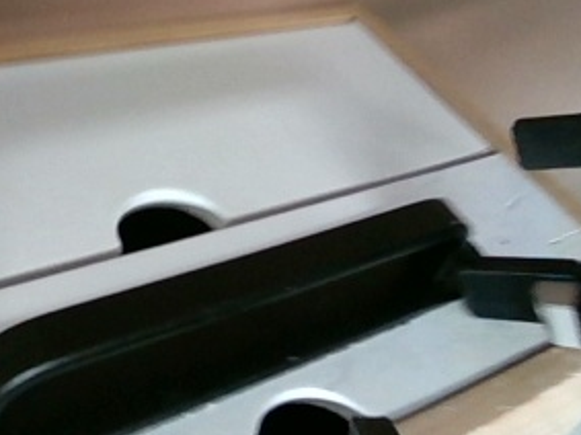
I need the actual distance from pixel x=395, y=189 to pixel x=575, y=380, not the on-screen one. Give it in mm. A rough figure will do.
89
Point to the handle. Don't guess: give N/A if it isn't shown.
x=204, y=337
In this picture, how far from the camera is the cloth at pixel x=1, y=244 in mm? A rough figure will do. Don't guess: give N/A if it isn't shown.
N/A
